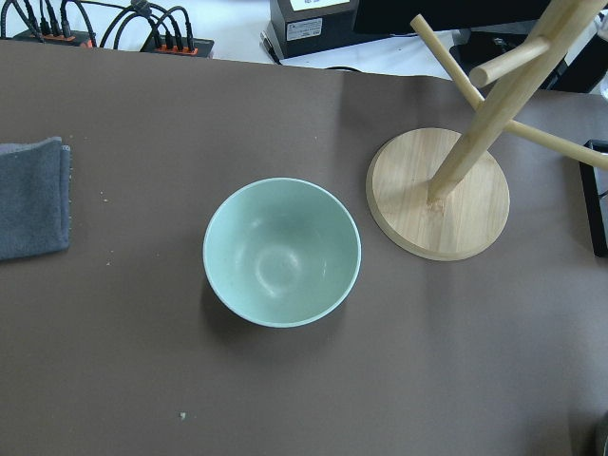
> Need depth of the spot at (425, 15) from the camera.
19.1in
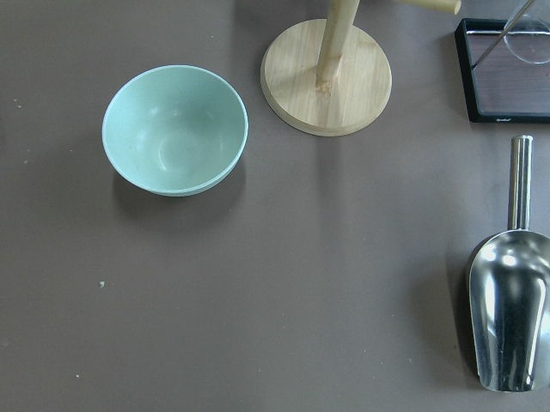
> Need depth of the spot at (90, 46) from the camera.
18.1in
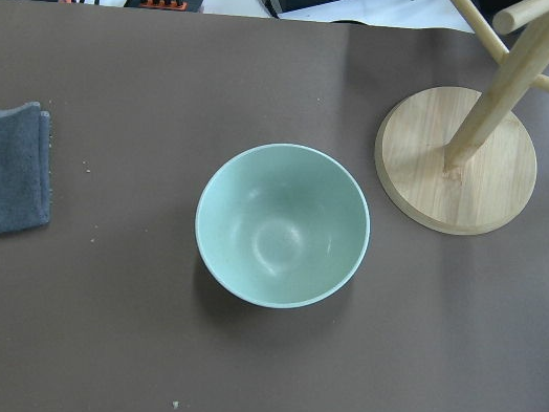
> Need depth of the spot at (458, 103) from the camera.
18.1in
